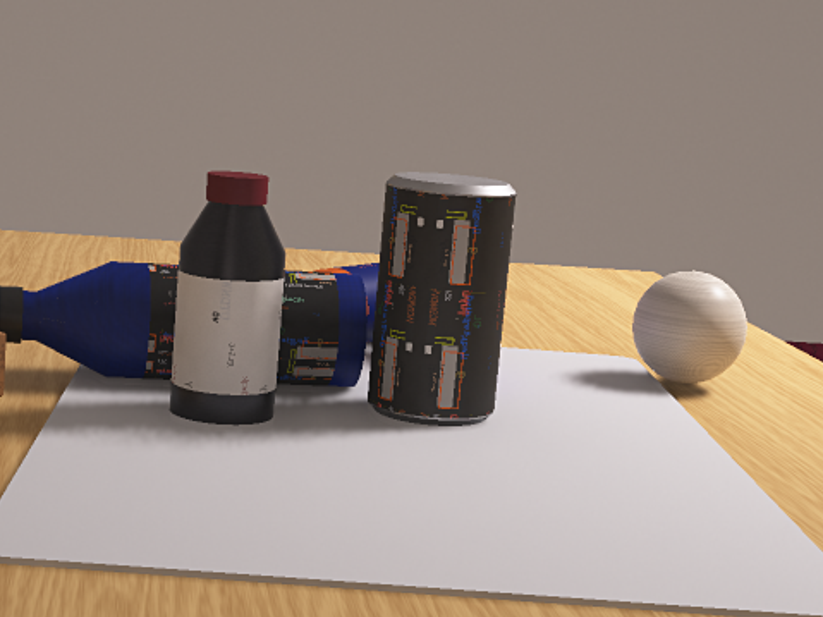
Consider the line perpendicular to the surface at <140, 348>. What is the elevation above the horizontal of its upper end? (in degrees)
18
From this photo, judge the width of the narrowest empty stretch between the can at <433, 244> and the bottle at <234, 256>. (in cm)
5
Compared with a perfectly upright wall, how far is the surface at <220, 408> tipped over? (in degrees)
0
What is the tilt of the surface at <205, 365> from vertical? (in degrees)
0
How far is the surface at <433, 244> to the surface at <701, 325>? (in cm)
22
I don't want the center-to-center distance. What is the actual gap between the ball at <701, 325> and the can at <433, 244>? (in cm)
14
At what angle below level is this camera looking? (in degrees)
9
